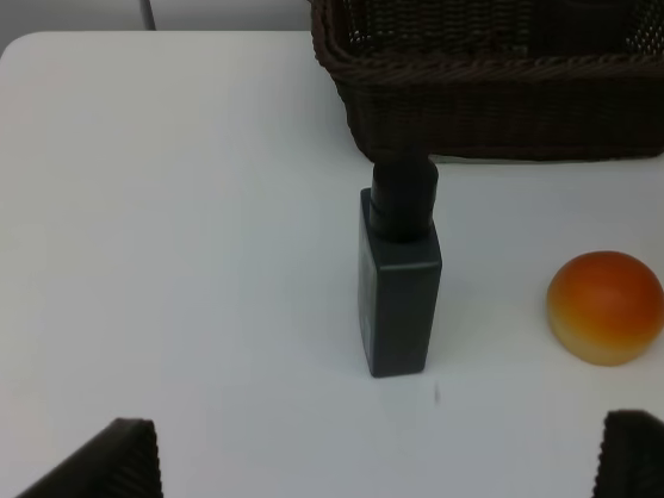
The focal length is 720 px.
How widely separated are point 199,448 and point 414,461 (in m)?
0.117

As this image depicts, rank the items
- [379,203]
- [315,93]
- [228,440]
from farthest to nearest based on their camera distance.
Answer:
[315,93] → [228,440] → [379,203]

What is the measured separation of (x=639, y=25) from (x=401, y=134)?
241 millimetres

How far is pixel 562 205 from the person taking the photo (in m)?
0.517

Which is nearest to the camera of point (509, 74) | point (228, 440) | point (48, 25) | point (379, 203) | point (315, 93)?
point (379, 203)

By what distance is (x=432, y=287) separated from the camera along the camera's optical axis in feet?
1.191

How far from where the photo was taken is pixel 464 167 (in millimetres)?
543

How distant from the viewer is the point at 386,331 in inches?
15.28

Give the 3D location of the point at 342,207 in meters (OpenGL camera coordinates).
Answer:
(0.008, 0.029, -0.515)

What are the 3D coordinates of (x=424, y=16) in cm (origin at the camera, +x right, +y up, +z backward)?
(7.9, 19.7, -61.7)

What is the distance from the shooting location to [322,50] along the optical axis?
0.467 meters

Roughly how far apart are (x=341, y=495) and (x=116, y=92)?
1.248 ft

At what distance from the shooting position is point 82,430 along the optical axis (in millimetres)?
404

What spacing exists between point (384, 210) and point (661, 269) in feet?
0.778

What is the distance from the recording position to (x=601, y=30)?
0.579m

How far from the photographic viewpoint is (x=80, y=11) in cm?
66.2

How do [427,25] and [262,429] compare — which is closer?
[262,429]

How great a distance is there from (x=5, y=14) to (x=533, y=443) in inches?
22.71

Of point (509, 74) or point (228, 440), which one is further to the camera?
point (509, 74)

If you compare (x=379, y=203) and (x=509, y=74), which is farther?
(x=509, y=74)

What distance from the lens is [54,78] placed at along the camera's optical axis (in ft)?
1.995

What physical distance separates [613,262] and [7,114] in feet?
1.503

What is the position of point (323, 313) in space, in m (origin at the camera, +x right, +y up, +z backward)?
(-0.005, -0.041, -0.456)
